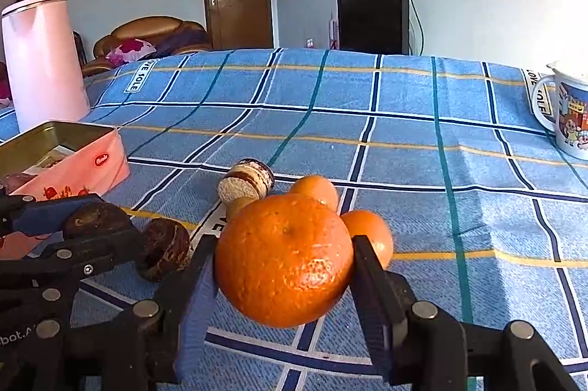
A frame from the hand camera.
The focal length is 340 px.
Q1. What's the actual width across the large orange mandarin at pixel (282, 265)?
A1. 1.6 inches

